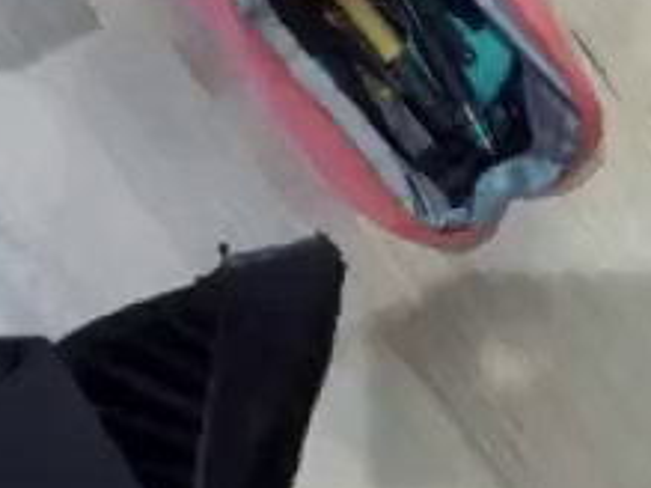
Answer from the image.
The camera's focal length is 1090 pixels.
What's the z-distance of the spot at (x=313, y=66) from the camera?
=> About 36.8 centimeters.
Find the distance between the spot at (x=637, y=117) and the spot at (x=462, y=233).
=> Around 9.6 centimeters, point to point.
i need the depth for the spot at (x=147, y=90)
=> Maybe 46.3 centimeters.
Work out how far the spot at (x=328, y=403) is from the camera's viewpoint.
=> The depth is 45.3 centimeters.
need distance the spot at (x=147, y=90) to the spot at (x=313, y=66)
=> 11.5 centimeters
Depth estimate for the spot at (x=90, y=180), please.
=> It's roughly 46.6 centimeters from the lens.
